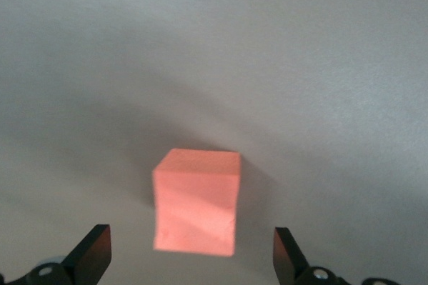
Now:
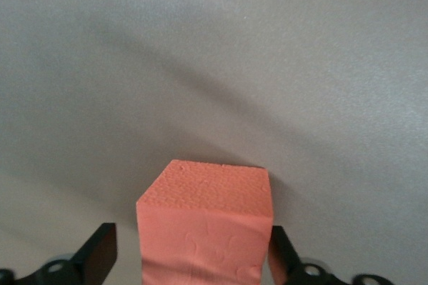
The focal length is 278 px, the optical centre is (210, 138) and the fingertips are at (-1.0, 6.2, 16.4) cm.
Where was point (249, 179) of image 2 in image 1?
[227, 158]
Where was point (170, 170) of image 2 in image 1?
[171, 154]
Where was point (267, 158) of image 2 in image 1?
[240, 146]
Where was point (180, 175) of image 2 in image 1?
[178, 156]
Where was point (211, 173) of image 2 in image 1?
[200, 155]
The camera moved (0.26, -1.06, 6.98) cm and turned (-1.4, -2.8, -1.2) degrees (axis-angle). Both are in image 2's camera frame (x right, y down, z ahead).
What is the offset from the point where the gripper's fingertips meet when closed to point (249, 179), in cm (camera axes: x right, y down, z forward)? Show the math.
In image 1: (227, 158)
Lens distortion: small
Without the rotation = (227, 158) rotated by (1.4, 2.8, 1.2) degrees = (240, 152)
Parallax in y = 152 - 179 = -27 px
Pixels from centre = 152 - 138 = 14 px
Depth = (focal length * move down - pixels from centre * move ahead) / parallax = (278 * (-1.06) - 14 * 6.98) / (-27) = (-294.68 - 97.72) / (-27) = -392.4 / (-27) = 14.5 cm
Right of the camera = (x - centre x) * depth / focal length = (249 - 210) * 14.5 / 278 = 2.0 cm
Down from the camera = (y - centre y) * depth / focal length = (179 - 138) * 14.5 / 278 = 2.1 cm
From the fingertips = (right, down, depth) - fingertips = (2.0, 2.1, 14.5) - (-1.0, 6.2, 16.4) = (3.0, -4.1, -1.9) cm
Is that point where the fingertips would close? no
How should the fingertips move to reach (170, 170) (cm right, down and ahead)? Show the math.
In image 1: (171, 154)
Lens distortion: small
Without the rotation = (171, 154) rotated by (1.4, 2.8, 1.2) degrees = (185, 146)
Parallax in y = 146 - 170 = -24 px
Pixels from centre = 146 - 138 = 8 px
Depth = (focal length * move down - pixels from centre * move ahead) / parallax = (278 * (-1.06) - 8 * 6.98) / (-24) = (-294.68 - 55.84) / (-24) = -350.52 / (-24) = 14.6 cm
Right of the camera = (x - centre x) * depth / focal length = (170 - 210) * 14.6 / 278 = -2.1 cm
Down from the camera = (y - centre y) * depth / focal length = (170 - 138) * 14.6 / 278 = 1.7 cm
From the fingertips = (right, down, depth) - fingertips = (-2.1, 1.7, 14.6) - (-1.0, 6.2, 16.4) = (-1.1, -4.5, -1.8) cm
Is that point where the fingertips would close? no
